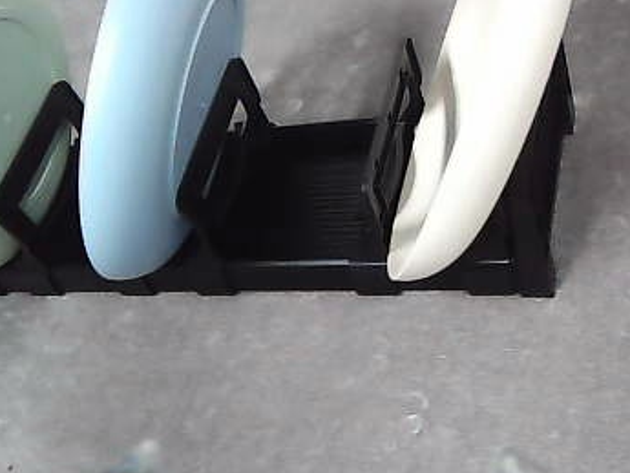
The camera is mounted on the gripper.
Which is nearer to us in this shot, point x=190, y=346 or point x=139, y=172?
point x=139, y=172
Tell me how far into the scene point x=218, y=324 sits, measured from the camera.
18.4 in
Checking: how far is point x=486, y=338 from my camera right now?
15.6 in
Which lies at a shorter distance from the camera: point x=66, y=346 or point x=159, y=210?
point x=159, y=210
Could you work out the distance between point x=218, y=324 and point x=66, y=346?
4.0 in
